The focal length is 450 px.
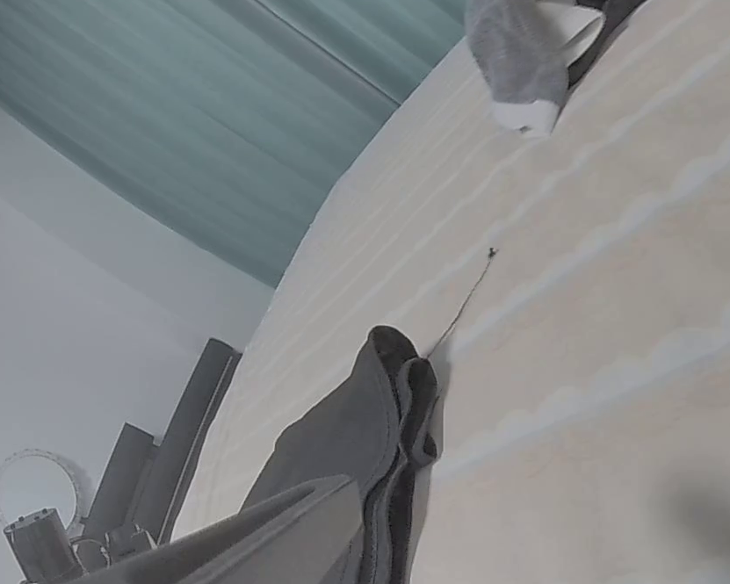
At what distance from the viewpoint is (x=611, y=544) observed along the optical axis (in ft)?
0.381

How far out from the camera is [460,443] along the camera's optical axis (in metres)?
0.221

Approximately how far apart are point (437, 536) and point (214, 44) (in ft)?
6.954

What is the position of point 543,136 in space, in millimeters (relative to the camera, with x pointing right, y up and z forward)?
(126, 116, 309)

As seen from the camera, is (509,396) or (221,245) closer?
(509,396)

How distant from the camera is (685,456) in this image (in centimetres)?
10.6

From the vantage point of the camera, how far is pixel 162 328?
285.0 centimetres

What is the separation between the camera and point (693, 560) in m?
0.090

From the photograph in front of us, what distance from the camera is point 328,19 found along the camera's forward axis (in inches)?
64.05

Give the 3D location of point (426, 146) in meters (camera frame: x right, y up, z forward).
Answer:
(0.084, 0.217, 0.670)

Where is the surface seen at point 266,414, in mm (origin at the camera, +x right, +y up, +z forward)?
(-153, -181, 716)

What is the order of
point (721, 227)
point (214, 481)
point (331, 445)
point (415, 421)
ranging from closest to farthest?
point (721, 227), point (415, 421), point (331, 445), point (214, 481)

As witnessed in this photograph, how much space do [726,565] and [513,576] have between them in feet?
0.272

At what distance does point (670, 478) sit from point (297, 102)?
2076 millimetres

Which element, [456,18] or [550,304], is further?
[456,18]

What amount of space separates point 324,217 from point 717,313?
1.385 meters

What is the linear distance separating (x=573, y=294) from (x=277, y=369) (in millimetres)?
679

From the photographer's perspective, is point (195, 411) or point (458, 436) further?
point (195, 411)

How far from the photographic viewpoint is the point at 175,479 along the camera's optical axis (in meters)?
2.378

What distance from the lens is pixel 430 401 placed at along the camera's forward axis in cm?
25.7

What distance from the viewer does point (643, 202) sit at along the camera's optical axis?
0.174 metres

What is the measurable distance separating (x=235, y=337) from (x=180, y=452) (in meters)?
0.710

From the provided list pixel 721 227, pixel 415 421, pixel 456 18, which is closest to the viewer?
pixel 721 227
